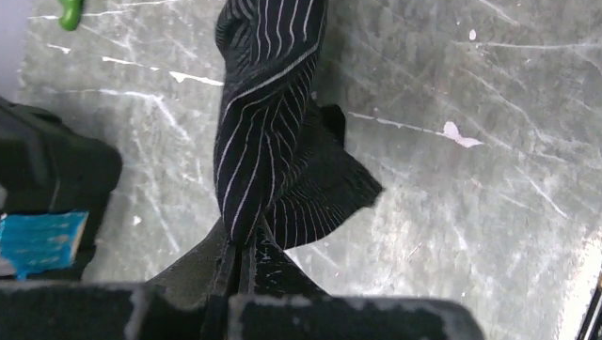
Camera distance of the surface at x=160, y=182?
459 mm
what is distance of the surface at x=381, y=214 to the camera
372 mm
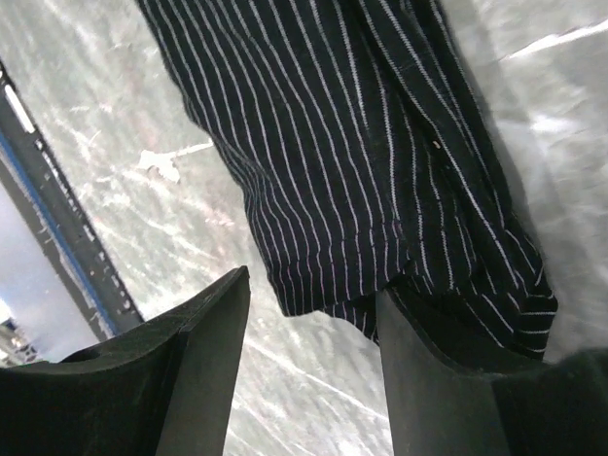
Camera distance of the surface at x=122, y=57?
190 mm
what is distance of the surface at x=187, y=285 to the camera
255 mm
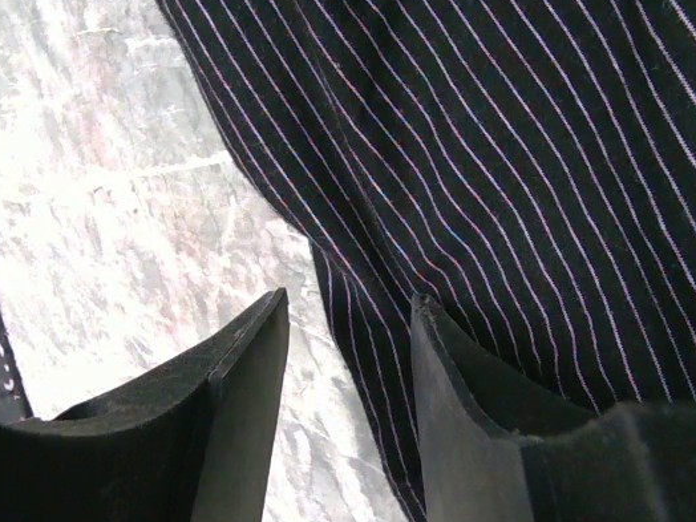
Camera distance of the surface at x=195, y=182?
190 mm
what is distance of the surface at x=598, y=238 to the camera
116 mm
